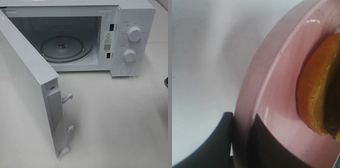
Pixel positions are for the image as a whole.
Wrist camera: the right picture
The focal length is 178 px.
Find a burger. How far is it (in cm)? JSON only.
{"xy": [319, 92], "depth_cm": 14.7}
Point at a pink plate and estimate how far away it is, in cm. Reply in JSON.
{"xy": [282, 82], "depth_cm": 15.1}
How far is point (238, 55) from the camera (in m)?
0.215
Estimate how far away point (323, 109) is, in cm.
15.7
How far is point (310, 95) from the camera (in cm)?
15.0
